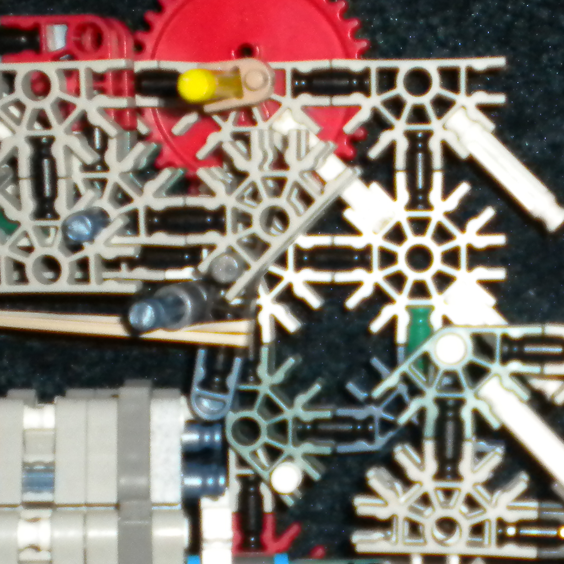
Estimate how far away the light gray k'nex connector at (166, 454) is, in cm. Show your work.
Edge pixels: (169, 388), (167, 505)
Physical size: about 2.3 cm
Size in pixels = sqrt((169 - 167)^2 + (505 - 388)^2) = 117 px
Focal length: about 1690 px
Distance = focal length * physical size / size in pixels = 1690 * 2.3 / 117 = 33.2 cm
